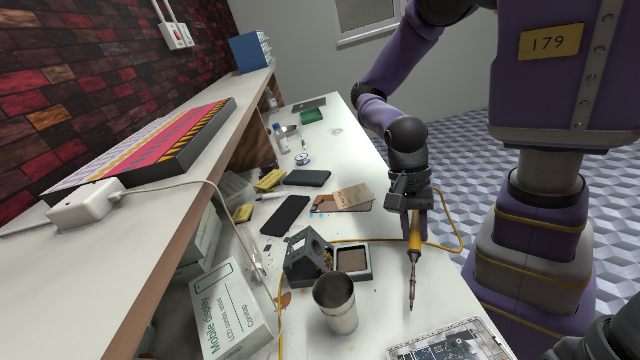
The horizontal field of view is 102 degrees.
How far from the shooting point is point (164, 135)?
0.463m

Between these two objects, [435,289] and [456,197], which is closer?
[435,289]

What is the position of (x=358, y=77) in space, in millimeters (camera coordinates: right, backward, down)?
(362, -2460, -965)

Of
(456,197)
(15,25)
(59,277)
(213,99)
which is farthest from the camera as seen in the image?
(456,197)

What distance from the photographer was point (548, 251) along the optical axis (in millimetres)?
534

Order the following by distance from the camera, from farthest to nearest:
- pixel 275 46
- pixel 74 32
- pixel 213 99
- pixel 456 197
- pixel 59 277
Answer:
pixel 275 46 → pixel 456 197 → pixel 213 99 → pixel 74 32 → pixel 59 277

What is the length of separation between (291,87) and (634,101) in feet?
7.700

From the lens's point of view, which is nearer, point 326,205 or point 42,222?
point 42,222

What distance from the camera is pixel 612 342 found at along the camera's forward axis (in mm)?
171

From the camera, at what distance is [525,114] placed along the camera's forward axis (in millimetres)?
425

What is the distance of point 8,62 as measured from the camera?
42.4 cm

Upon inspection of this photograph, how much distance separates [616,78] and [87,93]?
2.982ft

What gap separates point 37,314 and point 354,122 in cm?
109.6

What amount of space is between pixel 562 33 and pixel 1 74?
819 mm

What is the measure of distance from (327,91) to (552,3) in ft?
7.449

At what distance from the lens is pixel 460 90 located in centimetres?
260.3

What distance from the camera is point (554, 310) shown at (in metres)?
0.568

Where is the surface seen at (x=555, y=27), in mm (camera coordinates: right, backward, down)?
(307, -341, -199)

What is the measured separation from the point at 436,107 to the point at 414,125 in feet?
8.484

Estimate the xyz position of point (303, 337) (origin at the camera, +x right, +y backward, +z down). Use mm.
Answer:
(-26, -420, 253)

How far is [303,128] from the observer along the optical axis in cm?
127.1

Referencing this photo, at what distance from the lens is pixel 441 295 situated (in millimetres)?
419
